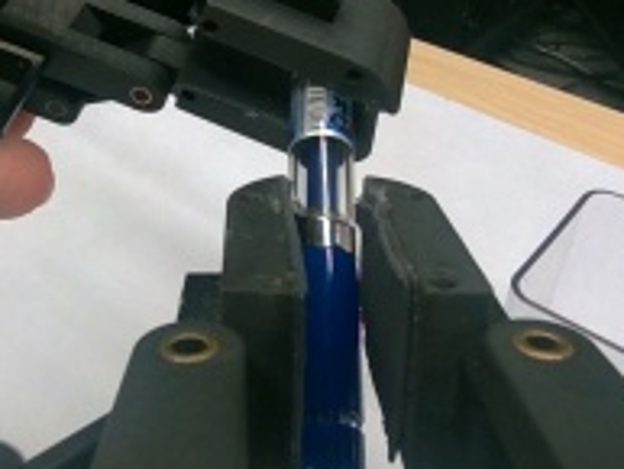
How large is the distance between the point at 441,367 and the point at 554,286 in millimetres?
145

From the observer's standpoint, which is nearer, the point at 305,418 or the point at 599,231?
the point at 305,418

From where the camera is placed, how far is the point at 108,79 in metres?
0.13

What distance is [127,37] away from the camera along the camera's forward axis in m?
0.13

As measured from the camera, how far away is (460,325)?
76 mm

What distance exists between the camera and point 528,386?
0.07 metres

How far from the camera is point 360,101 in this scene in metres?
0.13

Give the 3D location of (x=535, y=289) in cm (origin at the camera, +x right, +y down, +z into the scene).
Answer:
(6.1, 1.5, 20.0)

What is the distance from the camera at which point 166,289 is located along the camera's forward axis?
0.32 m

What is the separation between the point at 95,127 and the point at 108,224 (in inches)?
3.67

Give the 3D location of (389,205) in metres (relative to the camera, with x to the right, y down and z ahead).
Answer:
(0.011, -0.004, 0.098)

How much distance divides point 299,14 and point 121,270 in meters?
0.23

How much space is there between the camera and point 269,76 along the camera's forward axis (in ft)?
0.45

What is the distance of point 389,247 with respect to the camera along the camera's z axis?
0.289ft

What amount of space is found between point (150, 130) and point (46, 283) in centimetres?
13.3

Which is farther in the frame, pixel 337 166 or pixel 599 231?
pixel 599 231

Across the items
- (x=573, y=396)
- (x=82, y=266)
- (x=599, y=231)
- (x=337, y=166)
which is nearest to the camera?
(x=573, y=396)

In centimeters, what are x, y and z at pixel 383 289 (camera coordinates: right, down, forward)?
(0.9, 0.7, 8.7)

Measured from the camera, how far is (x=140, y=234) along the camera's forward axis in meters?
0.35

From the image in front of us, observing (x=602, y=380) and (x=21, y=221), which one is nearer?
(x=602, y=380)

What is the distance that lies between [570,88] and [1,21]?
1.78m

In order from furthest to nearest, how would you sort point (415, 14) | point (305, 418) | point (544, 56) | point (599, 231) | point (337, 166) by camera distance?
point (544, 56)
point (415, 14)
point (599, 231)
point (337, 166)
point (305, 418)
